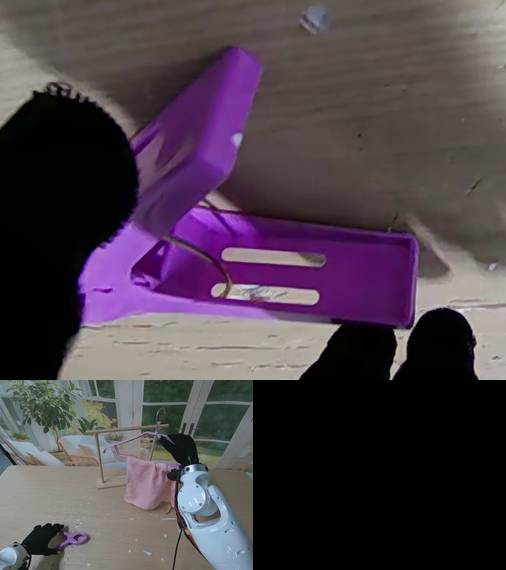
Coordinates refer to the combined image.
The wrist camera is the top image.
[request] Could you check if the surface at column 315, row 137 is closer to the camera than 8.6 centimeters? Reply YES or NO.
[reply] NO
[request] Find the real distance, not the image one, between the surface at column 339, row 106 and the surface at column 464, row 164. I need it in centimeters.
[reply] approx. 3.6 centimeters
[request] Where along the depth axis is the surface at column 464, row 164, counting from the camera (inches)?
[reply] approx. 5.0 inches
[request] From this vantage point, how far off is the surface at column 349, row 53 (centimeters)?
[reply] approx. 10.3 centimeters
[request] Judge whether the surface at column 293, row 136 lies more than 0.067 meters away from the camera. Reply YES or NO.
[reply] YES
